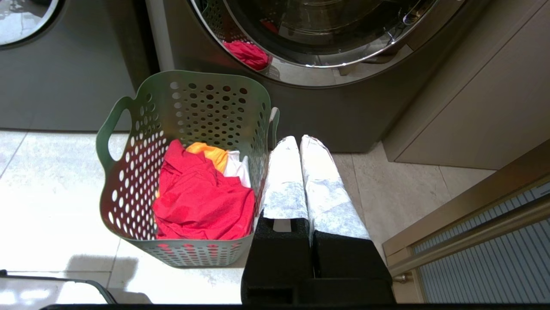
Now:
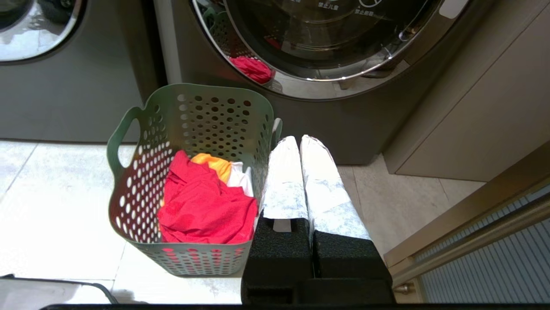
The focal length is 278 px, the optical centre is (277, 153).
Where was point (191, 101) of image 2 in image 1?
[185, 89]
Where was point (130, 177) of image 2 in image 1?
[123, 170]
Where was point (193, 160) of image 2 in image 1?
[188, 149]
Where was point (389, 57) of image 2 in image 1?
[392, 42]
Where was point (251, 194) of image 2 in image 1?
[248, 185]
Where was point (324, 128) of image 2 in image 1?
[322, 117]
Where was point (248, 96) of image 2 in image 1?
[244, 83]
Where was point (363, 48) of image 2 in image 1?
[365, 32]
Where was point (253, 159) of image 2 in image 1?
[250, 147]
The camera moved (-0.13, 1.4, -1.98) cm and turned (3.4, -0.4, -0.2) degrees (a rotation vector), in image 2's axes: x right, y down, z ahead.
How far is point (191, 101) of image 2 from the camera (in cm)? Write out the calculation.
Match in image 1: (185, 89)
Lens distortion: small
Corrected for the turn = (185, 89) rotated by (-3.4, 0.4, 0.2) degrees = (188, 106)
Disparity in y = 106 - 101 = 5 px, too small to triangulate
Depth: about 67.2 cm
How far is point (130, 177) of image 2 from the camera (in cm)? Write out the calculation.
Match in image 1: (123, 170)
Lens distortion: small
Corrected for the turn = (123, 170) rotated by (-3.4, 0.4, 0.2) degrees = (125, 186)
Disparity in y = 186 - 177 = 9 px, too small to triangulate
Depth: about 51.4 cm
